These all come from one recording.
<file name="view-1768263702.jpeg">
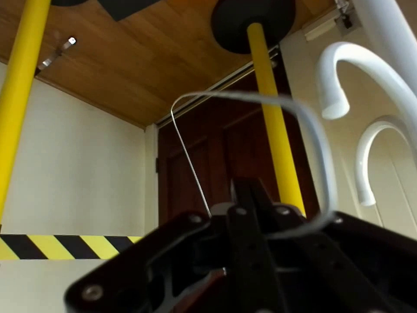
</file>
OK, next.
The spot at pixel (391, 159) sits 1060 mm from the camera.
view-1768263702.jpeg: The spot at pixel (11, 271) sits 1143 mm from the camera.
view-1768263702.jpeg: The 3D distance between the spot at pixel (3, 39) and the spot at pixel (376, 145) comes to 1562 mm.
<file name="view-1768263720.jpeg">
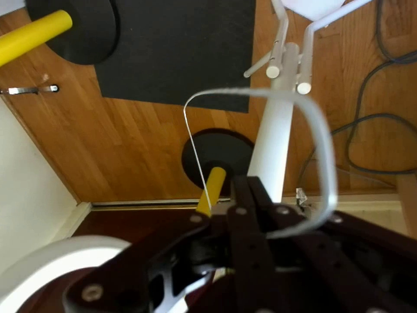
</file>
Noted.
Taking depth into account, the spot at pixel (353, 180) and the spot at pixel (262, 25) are 681 mm apart.
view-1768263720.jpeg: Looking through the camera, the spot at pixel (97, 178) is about 1696 mm away.
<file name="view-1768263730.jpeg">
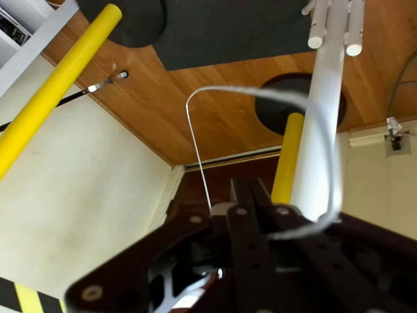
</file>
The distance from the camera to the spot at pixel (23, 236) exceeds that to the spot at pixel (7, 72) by 322 mm.
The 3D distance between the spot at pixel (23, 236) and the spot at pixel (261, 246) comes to 1521 mm.
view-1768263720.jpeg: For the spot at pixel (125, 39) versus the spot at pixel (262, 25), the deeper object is the spot at pixel (125, 39).
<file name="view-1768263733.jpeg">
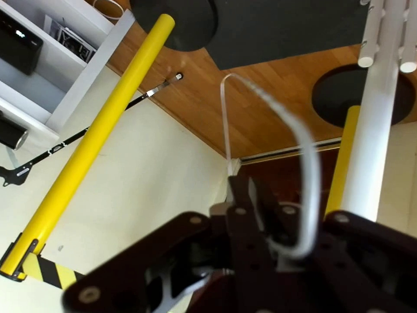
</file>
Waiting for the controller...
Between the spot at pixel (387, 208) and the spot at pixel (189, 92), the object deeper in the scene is the spot at pixel (189, 92).
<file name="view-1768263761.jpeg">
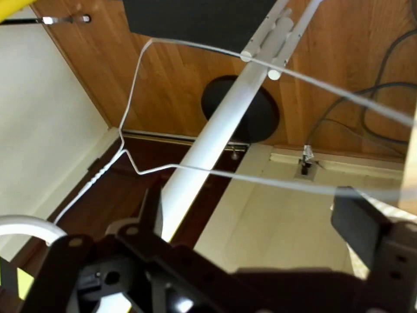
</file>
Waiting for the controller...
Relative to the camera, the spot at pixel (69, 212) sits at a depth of 1568 mm.
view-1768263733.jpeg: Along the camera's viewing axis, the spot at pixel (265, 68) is 1337 mm out.
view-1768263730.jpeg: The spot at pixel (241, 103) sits 1432 mm from the camera.
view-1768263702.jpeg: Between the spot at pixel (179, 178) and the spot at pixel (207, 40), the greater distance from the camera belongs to the spot at pixel (179, 178).
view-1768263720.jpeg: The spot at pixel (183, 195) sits 1585 mm from the camera.
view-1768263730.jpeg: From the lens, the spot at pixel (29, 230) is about 1358 mm away.
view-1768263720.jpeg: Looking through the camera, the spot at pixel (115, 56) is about 1194 mm away.
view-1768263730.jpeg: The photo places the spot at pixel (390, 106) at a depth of 1208 mm.
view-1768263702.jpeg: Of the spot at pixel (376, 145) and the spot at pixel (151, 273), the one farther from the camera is the spot at pixel (376, 145).
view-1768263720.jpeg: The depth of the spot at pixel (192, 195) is 1573 mm.
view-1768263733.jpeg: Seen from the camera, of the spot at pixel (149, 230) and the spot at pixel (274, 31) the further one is the spot at pixel (149, 230).
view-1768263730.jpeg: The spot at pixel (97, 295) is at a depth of 82 mm.
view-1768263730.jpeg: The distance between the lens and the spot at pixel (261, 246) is 98 mm.
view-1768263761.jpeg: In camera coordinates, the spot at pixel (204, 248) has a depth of 1198 mm.
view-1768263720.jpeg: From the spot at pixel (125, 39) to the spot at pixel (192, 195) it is 787 mm.
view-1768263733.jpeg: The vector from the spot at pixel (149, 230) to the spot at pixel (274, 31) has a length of 1144 mm.
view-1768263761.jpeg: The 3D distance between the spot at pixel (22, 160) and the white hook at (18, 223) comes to 1513 mm.
